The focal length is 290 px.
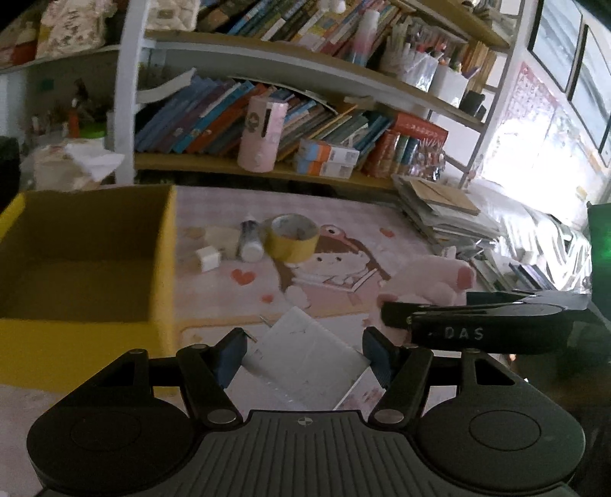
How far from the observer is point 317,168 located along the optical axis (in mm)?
661

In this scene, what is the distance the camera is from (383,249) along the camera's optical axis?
0.561 meters

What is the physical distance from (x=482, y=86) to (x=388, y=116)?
33.7 cm

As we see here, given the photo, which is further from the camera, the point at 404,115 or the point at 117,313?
the point at 404,115

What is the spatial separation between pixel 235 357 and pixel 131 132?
56.3 cm

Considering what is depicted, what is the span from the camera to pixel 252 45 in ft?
1.471

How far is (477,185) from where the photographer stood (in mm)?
1065

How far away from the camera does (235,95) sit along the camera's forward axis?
0.547m

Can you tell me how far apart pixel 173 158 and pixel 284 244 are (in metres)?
0.377

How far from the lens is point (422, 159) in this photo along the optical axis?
2.387 feet

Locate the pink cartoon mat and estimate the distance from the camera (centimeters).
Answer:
(336, 290), 42.6 centimeters

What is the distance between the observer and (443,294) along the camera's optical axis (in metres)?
0.207

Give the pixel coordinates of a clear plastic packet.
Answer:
(305, 355)

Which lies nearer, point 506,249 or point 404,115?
point 404,115

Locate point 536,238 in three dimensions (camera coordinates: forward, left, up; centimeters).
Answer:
(124.1, -132.1, 14.7)

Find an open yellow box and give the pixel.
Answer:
(76,267)

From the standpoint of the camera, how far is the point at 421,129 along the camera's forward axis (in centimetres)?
74.8

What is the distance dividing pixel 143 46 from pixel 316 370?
645 millimetres

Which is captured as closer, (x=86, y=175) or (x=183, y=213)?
(x=86, y=175)

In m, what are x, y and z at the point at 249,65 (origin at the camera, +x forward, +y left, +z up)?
(0.632, 0.159, 0.543)
